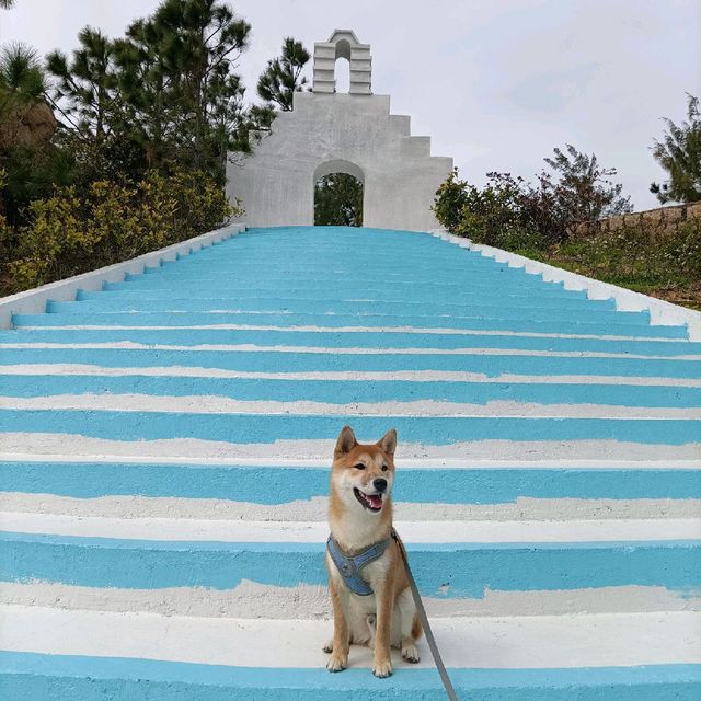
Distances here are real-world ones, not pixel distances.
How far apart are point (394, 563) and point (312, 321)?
325 centimetres

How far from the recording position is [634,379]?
4.61m

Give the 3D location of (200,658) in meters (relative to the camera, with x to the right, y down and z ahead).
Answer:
(-0.54, 1.11, 2.37)

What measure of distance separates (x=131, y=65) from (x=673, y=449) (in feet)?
43.0

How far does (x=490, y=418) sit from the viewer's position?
12.3 ft

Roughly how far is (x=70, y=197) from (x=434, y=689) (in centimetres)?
862

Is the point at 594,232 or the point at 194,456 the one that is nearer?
the point at 194,456

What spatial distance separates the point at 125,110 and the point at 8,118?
410 centimetres

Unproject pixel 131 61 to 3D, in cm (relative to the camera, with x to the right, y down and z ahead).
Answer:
(-443, -586, 1330)

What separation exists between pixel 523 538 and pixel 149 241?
7311 mm

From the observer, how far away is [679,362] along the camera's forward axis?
184 inches

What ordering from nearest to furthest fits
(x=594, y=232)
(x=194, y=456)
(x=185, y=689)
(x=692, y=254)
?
(x=185, y=689) → (x=194, y=456) → (x=692, y=254) → (x=594, y=232)

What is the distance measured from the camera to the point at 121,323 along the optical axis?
545 centimetres

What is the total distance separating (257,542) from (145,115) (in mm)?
12028

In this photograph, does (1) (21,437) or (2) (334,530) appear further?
(1) (21,437)

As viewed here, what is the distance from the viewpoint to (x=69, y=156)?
1062 cm

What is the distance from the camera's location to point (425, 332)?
5078 mm

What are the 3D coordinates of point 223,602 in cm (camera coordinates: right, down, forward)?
(-52, 105, 271)

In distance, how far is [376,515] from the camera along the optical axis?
2.27 m

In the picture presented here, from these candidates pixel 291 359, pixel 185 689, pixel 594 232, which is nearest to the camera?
pixel 185 689

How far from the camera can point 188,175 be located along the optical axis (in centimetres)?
1248

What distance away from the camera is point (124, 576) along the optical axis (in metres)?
2.74

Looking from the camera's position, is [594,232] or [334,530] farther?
[594,232]
